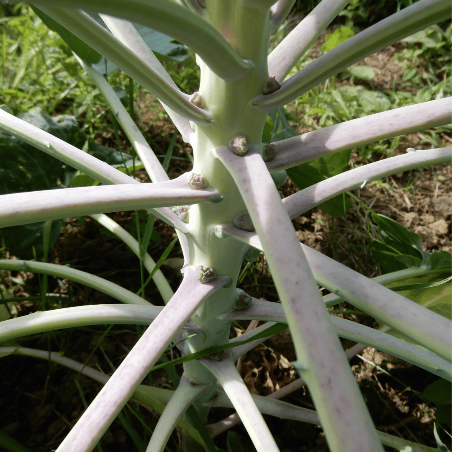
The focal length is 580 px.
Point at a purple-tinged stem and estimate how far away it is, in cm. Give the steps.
Position in the image: (343, 332)
Edge pixels: (220, 316), (450, 363)
Span in the image = √((450 − 220)² + (363 − 316)²) = 235 px
Real span ≈ 14.2 cm
Depth = focal length × real span / span in the image = 580 × 14.2 / 235 = 35.0 cm
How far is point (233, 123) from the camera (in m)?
0.317
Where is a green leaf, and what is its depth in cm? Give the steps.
Position in the image: (152, 42)
Edge pixels: (95, 62), (186, 48)
Span in the image = √((186 − 95)² + (62 − 48)²) = 92 px
Real span ≈ 7.7 cm
Depth = focal length × real span / span in the image = 580 × 7.7 / 92 = 48.5 cm
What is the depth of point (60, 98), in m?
0.645
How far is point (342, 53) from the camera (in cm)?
29.2
